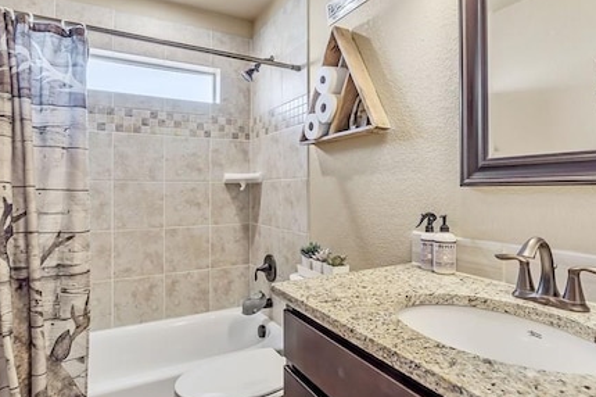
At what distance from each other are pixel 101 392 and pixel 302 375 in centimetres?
121

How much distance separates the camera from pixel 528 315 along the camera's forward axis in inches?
30.6

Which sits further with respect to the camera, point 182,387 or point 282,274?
point 282,274

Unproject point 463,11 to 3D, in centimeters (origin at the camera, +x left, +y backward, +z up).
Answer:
(-49, -106, 55)

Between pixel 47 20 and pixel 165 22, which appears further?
pixel 165 22

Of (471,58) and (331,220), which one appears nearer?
(471,58)

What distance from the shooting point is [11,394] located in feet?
4.12

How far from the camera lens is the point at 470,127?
1.04 metres

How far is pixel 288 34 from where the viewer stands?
206 cm

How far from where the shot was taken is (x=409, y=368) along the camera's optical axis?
55 cm

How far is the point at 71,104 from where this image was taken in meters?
1.50

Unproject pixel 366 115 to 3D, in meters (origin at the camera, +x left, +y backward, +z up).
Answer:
(-0.27, -1.40, 0.32)

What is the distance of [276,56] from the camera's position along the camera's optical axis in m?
2.19

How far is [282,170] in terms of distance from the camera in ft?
6.94

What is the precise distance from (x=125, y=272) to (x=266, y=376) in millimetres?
1171

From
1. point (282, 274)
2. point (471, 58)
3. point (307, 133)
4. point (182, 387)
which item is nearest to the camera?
point (471, 58)

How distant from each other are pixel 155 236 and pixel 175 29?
1323 millimetres

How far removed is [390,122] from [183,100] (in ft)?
4.91

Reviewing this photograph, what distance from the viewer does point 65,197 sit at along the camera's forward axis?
4.78ft

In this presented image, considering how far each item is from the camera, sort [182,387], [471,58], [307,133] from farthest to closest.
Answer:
[307,133]
[182,387]
[471,58]

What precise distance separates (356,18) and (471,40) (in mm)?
624

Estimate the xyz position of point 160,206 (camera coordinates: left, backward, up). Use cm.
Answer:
(87, -223, -5)

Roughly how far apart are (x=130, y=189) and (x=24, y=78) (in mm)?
883
